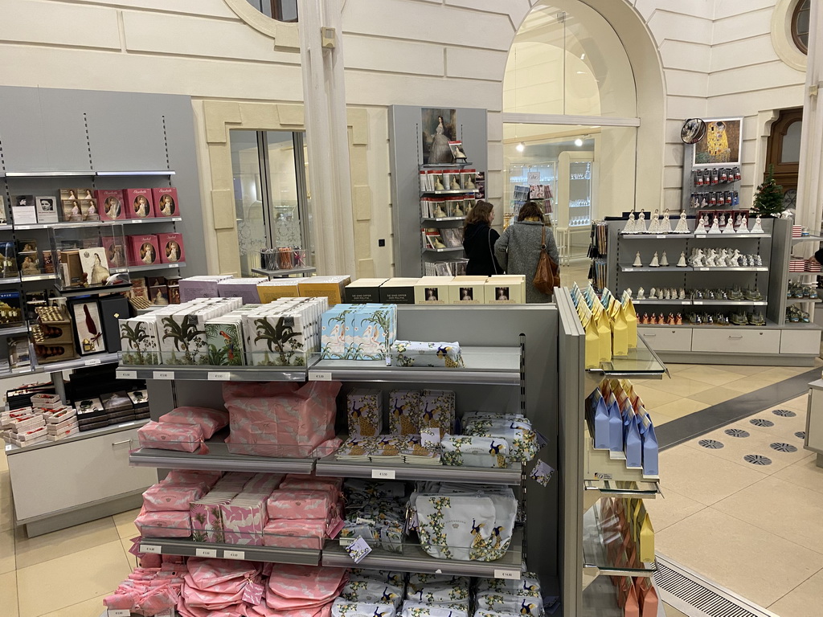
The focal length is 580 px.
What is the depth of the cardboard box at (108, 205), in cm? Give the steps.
Edges: (110, 189), (110, 220)
Physical size ≈ 25.7 cm
Size in the image = 220 − 189 = 31 px
Depth = focal length × physical size / size in the image = 580 × 25.7 / 31 = 480.8 cm
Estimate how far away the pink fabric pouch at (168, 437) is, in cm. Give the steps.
Edges: (137, 434), (204, 440)
Physical size ≈ 28.0 cm
Size in the image = √((204 − 137)² + (440 − 434)²) = 67 px
Depth = focal length × physical size / size in the image = 580 × 28.0 / 67 = 242.4 cm
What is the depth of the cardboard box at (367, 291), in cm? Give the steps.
Edges: (345, 302), (386, 278)
Physical size ≈ 21.3 cm
Size in the image = √((386 − 345)² + (302 − 278)²) = 48 px
Depth = focal length × physical size / size in the image = 580 × 21.3 / 48 = 257.4 cm
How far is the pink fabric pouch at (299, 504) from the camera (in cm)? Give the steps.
Edges: (266, 504), (332, 504)
Physical size ≈ 26.8 cm
Size in the image = 332 − 266 = 66 px
Depth = focal length × physical size / size in the image = 580 × 26.8 / 66 = 235.5 cm
